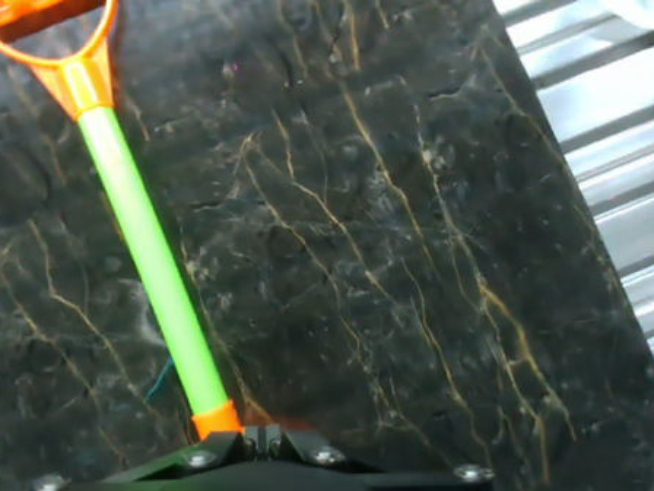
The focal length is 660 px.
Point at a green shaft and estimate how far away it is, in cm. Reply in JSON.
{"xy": [118, 174], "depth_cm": 34.2}
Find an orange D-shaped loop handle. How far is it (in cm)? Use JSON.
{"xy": [73, 75], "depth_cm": 34.3}
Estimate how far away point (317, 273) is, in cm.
36.8
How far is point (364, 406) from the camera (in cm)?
37.1
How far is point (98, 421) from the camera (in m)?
0.364
